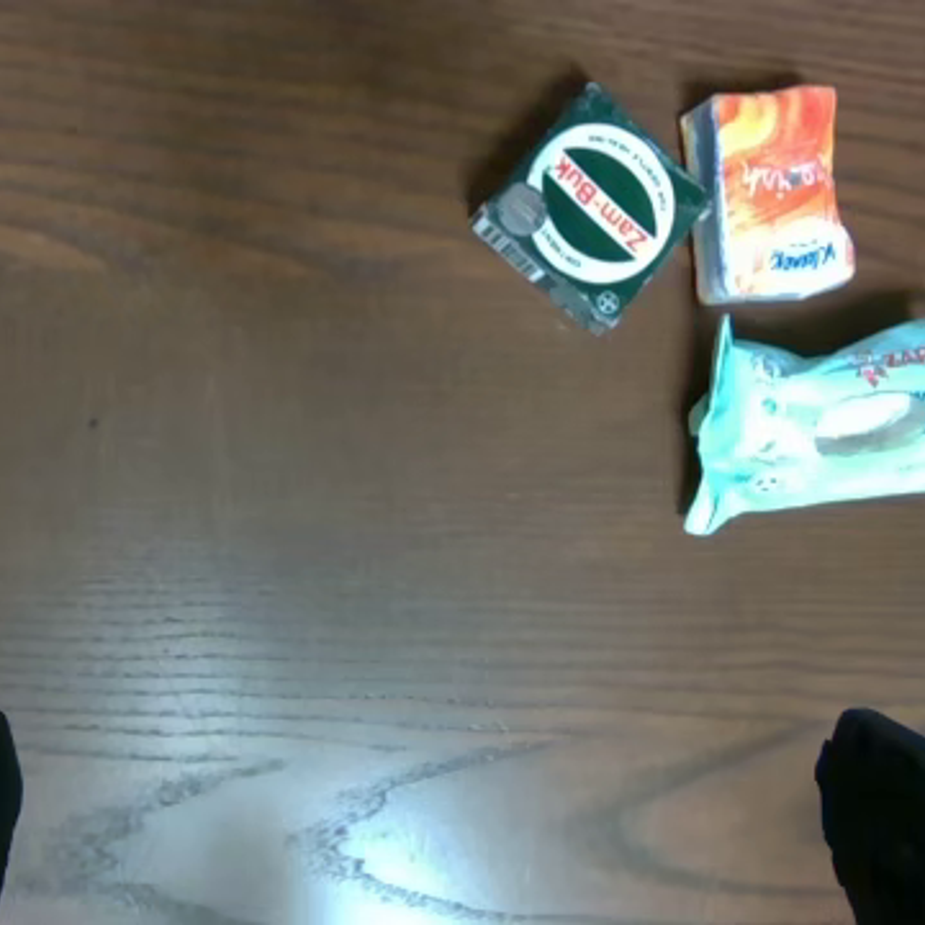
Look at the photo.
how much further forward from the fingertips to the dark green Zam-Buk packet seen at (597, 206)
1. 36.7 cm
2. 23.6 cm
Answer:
2
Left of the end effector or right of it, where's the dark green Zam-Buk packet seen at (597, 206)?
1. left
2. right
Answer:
2
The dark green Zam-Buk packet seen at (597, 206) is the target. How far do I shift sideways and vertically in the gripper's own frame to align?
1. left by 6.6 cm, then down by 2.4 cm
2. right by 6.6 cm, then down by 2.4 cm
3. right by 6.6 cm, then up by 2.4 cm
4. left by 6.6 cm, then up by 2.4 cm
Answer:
3
